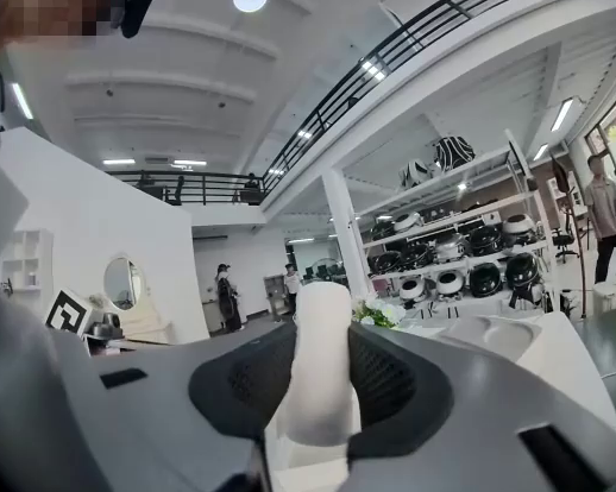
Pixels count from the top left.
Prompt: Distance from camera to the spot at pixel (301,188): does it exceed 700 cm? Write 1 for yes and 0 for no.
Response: 0

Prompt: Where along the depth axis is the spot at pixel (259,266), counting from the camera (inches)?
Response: 212.4 in.

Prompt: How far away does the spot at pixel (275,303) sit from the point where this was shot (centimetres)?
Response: 528.2 cm.

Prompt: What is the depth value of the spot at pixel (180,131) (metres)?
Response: 4.774 m.

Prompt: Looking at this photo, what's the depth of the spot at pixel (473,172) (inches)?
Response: 50.7 in.

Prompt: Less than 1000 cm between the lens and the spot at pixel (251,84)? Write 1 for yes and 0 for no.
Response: 1

